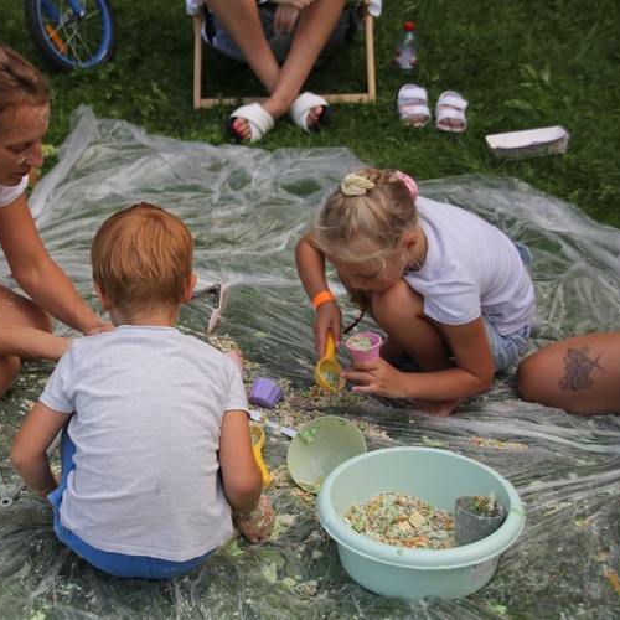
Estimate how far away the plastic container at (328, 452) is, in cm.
232.8
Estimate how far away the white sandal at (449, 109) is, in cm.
389.8
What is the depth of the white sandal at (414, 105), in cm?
402.0
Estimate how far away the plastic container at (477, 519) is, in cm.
189.9
